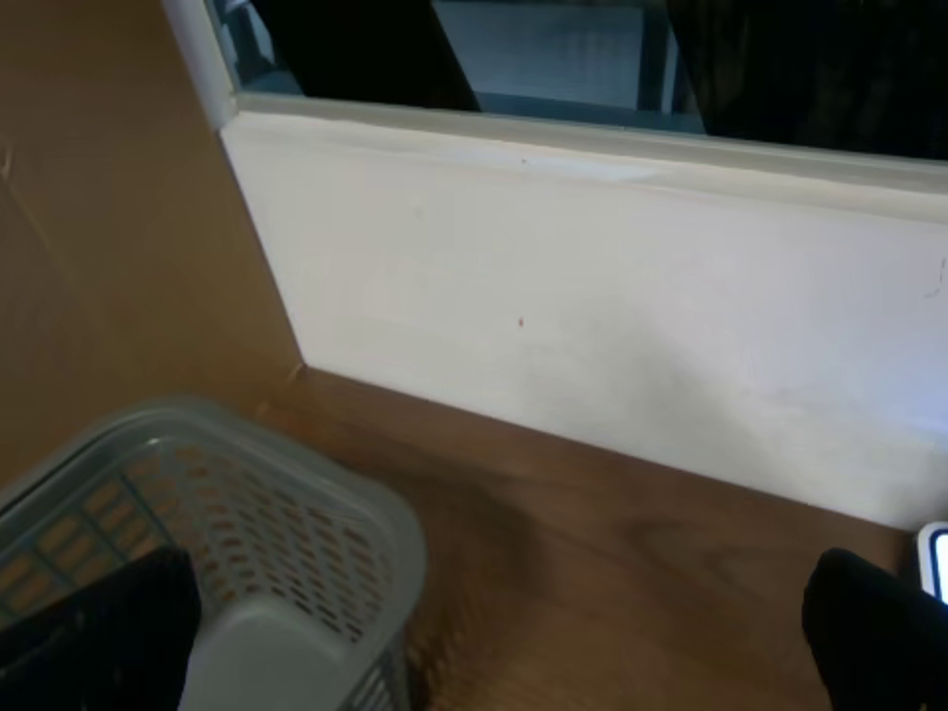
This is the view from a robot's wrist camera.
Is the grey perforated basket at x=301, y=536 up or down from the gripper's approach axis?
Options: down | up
down
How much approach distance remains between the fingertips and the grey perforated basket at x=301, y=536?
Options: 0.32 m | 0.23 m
0.32 m
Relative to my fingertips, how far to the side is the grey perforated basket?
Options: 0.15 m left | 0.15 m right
0.15 m left
